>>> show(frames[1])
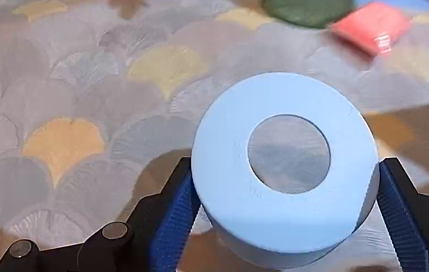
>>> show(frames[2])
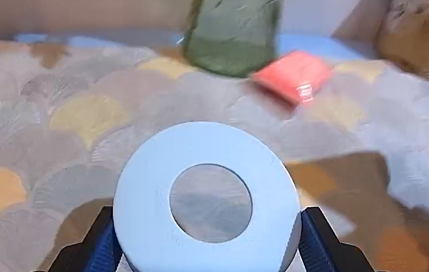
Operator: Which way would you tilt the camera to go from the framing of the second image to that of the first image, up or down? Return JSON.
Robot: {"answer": "down"}
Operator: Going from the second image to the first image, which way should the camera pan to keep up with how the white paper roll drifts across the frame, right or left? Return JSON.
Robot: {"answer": "right"}
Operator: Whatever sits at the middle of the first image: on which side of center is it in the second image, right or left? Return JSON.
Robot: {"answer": "left"}
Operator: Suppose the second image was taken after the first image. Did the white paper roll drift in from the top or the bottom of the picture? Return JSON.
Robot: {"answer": "the top"}
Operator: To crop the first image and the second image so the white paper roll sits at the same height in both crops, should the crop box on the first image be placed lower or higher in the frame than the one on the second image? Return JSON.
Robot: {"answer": "higher"}
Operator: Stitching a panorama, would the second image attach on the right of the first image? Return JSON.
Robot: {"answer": "yes"}
